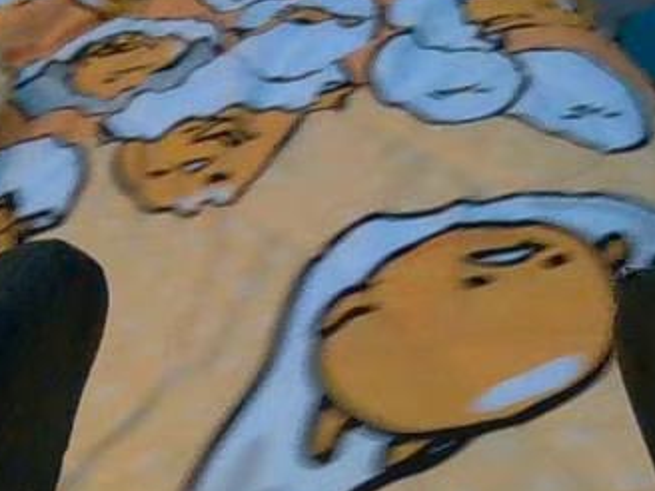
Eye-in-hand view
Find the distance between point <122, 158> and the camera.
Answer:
51.4 centimeters
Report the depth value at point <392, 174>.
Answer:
45.1 centimeters
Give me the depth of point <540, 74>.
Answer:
53.6 centimeters
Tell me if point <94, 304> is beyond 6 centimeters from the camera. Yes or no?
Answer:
yes
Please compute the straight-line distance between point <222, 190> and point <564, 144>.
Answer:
19.4 centimeters
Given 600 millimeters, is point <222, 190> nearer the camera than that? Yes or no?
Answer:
yes
